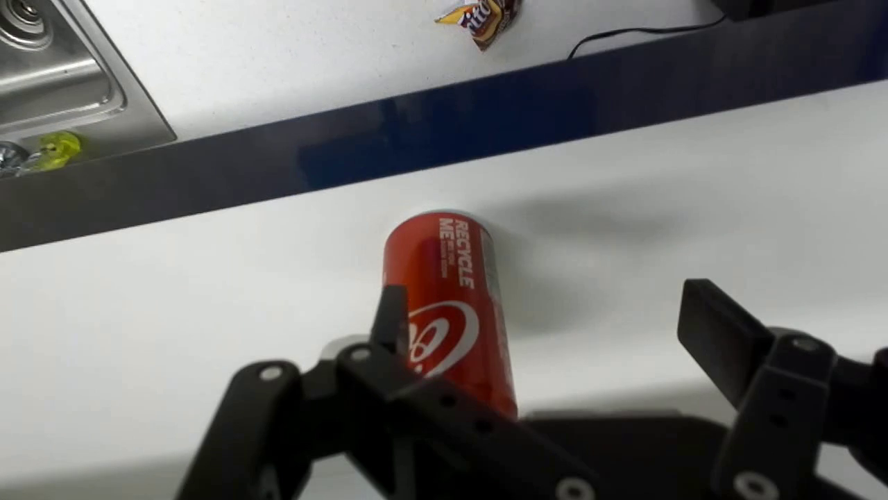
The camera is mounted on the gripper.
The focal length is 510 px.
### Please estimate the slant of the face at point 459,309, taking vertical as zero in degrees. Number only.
3

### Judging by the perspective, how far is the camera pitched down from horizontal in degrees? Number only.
47

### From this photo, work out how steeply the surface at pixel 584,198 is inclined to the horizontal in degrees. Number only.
0

